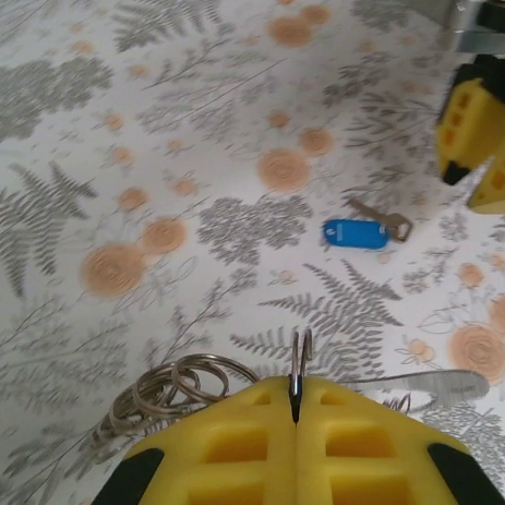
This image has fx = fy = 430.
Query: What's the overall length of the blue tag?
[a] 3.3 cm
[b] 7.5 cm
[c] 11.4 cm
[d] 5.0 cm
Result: d
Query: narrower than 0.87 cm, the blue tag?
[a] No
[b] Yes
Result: a
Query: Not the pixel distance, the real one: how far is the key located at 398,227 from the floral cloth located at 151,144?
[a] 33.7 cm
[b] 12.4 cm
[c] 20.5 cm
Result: c
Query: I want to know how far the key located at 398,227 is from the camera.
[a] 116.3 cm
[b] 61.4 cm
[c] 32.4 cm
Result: c
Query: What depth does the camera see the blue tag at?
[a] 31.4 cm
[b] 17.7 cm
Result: a
